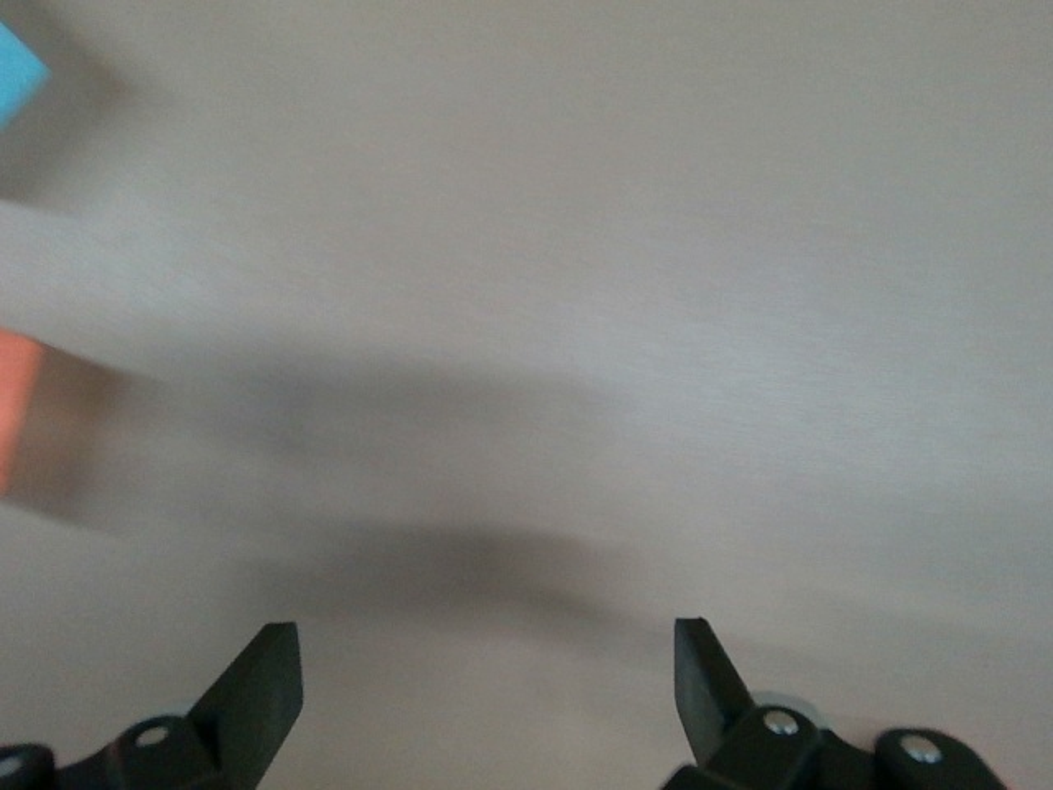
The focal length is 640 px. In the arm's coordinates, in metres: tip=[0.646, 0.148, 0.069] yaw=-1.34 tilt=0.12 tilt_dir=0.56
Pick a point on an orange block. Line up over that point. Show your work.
Orange block: pixel (20, 353)
Spot straight below the gripper: (507, 556)
Gap right in the image ≈ -0.182 m
Gap up in the image ≈ 0.080 m
Image right, in the arm's axes = (cos(yaw), sin(yaw)) = (cos(-1.34), sin(-1.34)) = (0.229, -0.973)
Image up, in the arm's axes = (-sin(yaw), cos(yaw)) = (0.973, 0.229)
Move = gap right × image right + gap up × image up = -0.182 × (0.229, -0.973) + 0.080 × (0.973, 0.229) = (0.036, 0.195) m
Target = tip + move = (0.646, 0.148) + (0.036, 0.195) = (0.682, 0.343) m
Distance to move = √(0.036² + 0.195²) = 0.198 m
Lined up already (within 0.02 m)? 0.198 ≥ 0.02, so no
